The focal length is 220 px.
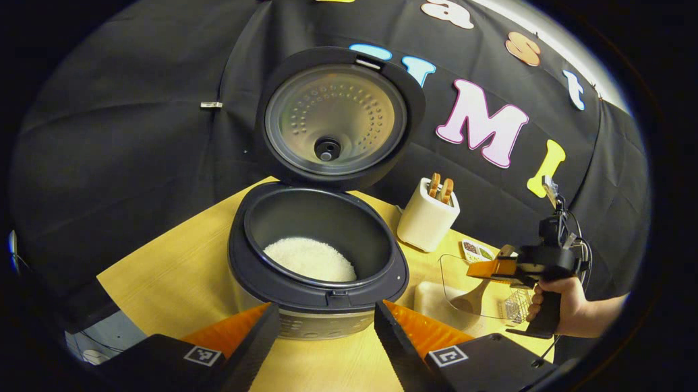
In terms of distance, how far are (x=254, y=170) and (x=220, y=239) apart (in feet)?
1.778

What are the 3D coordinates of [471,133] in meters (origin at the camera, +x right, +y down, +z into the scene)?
(0.465, -0.272, 0.684)

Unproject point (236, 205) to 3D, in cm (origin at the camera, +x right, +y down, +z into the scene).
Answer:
(-28.2, 2.5, 48.8)

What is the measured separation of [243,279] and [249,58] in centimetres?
94.3

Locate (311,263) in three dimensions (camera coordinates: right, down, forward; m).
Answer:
(-0.059, 0.122, 0.325)

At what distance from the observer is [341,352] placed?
235 mm

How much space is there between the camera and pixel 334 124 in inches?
11.85

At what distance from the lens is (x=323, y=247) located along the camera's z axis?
374 millimetres

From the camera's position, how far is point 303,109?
0.274 metres

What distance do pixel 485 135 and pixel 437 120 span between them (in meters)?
0.208

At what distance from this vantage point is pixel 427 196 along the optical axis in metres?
0.525

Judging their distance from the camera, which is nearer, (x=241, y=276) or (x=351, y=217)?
(x=241, y=276)

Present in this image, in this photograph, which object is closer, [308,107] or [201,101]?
[308,107]

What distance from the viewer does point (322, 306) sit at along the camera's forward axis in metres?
0.169

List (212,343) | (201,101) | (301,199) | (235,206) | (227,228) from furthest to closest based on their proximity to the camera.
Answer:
(201,101)
(235,206)
(227,228)
(301,199)
(212,343)

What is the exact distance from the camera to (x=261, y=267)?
0.187m

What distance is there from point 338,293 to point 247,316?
0.335 ft

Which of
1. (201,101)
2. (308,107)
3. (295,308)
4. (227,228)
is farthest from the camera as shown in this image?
(201,101)

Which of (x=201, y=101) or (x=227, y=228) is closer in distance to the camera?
(x=227, y=228)

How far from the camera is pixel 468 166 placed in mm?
729

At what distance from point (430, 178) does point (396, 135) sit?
0.513m

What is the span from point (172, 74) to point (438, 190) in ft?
3.128

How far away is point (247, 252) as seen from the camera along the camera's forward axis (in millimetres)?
196
